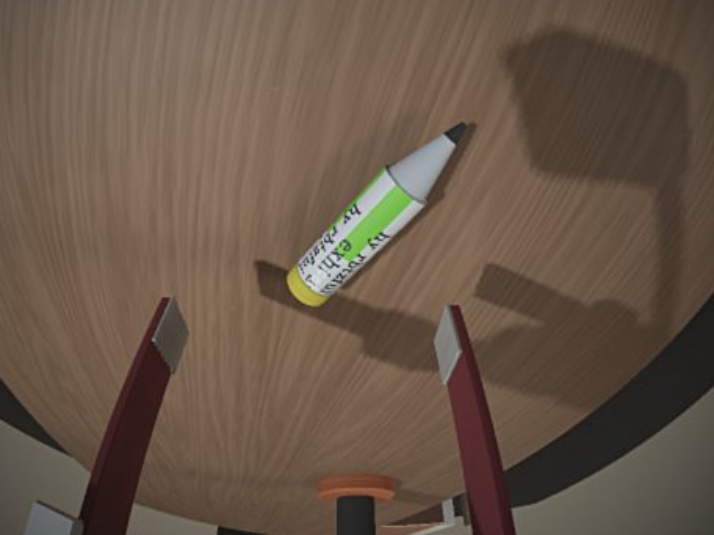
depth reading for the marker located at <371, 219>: 11.4 centimeters
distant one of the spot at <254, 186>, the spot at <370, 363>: The spot at <370, 363>
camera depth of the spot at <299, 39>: 9.1 centimeters
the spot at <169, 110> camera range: 10.2 centimeters
